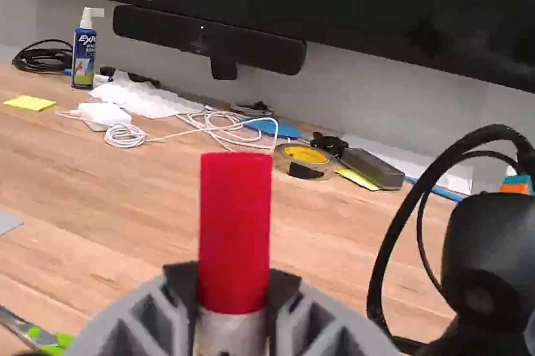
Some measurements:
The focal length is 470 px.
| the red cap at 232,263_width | 1.5 centimetres |
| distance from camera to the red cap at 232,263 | 10.3 centimetres |
